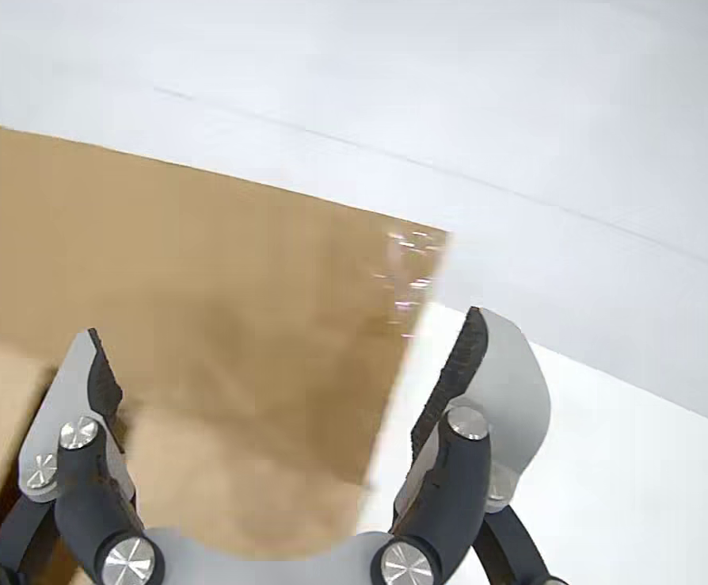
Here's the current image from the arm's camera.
Of the two, the spot at (528, 171) and the spot at (614, 446), which one is farther back? spot at (528, 171)
Next, the distance between the spot at (656, 154) and the spot at (574, 155). Use meters. Number only. 0.27
Please tell me whether the spot at (656, 154) or the spot at (565, 443) is farther from the camera. spot at (656, 154)
